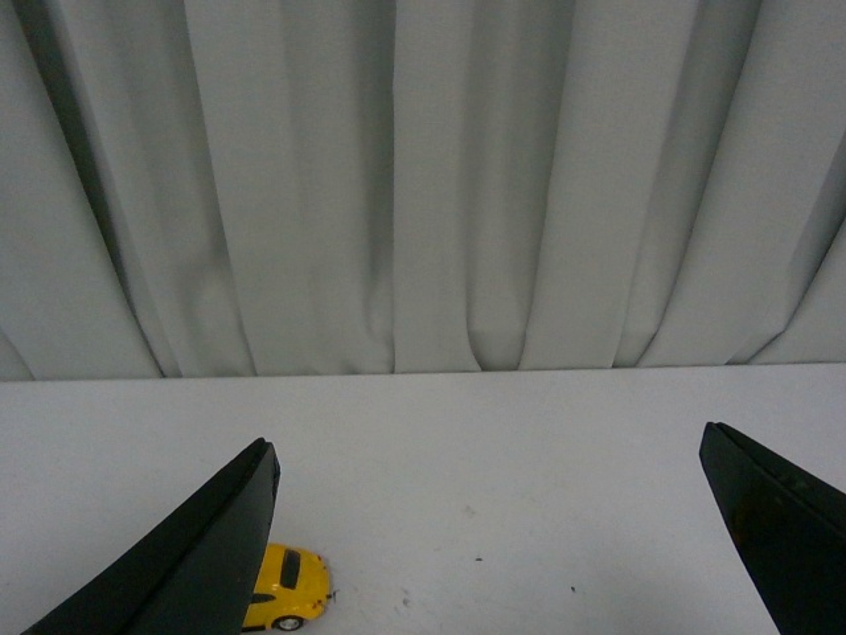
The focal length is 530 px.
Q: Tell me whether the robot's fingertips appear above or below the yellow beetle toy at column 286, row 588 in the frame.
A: The robot's fingertips appear above the yellow beetle toy at column 286, row 588 in the frame.
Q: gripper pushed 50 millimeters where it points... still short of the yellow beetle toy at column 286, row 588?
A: yes
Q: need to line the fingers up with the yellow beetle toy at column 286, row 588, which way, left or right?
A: The yellow beetle toy at column 286, row 588? left.
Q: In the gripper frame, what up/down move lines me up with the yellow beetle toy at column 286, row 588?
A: Go 229 millimeters down.
